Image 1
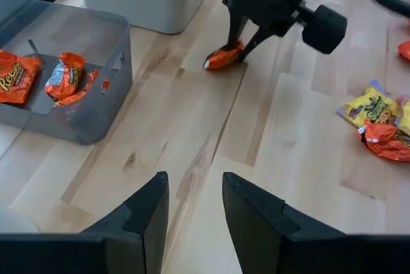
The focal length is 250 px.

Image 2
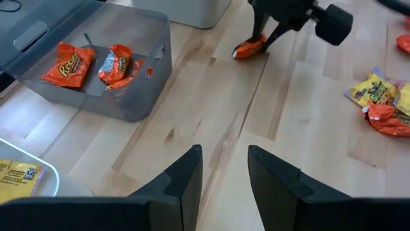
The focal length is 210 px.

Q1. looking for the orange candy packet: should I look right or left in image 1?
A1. Right.

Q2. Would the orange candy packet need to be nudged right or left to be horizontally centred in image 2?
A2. Left.

